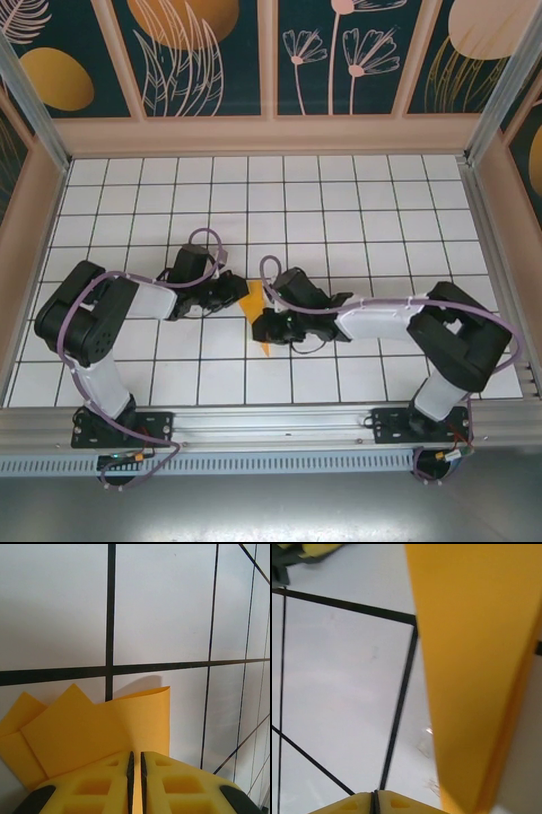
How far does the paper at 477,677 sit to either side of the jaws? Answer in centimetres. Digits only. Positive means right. 3.5
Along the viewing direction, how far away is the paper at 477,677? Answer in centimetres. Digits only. 9.1
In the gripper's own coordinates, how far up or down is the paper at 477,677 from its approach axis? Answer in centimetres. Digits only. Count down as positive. -4.0
